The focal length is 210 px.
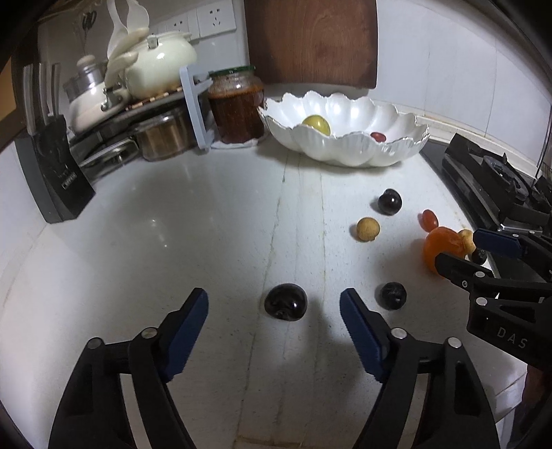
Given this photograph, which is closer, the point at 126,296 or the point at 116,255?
the point at 126,296

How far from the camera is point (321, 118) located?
0.953ft

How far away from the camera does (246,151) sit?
1.115 ft

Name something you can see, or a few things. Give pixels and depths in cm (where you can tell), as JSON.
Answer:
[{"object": "rack", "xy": [145, 114], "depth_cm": 29.4}, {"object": "wooden cutting board", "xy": [311, 41]}, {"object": "sauce jar", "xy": [236, 104], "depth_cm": 29.9}, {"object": "dark cherry", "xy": [285, 302], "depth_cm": 13.4}, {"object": "knife block", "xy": [52, 173]}]

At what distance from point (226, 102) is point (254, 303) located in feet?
1.016

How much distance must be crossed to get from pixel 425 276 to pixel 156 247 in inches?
10.76

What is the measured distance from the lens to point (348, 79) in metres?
0.333

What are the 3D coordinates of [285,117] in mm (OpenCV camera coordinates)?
(23, -218, 355)

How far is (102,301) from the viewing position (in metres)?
0.162

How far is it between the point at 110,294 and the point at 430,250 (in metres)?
0.311

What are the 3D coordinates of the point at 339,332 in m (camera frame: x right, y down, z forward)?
(0.047, 0.070, 0.135)

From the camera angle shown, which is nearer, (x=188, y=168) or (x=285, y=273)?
(x=285, y=273)

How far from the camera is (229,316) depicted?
15.2cm

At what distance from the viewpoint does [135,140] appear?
34.8 cm

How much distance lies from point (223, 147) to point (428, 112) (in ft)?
1.649

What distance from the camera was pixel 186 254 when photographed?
19.8 centimetres

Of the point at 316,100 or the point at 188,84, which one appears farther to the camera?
the point at 316,100

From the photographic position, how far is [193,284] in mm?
174
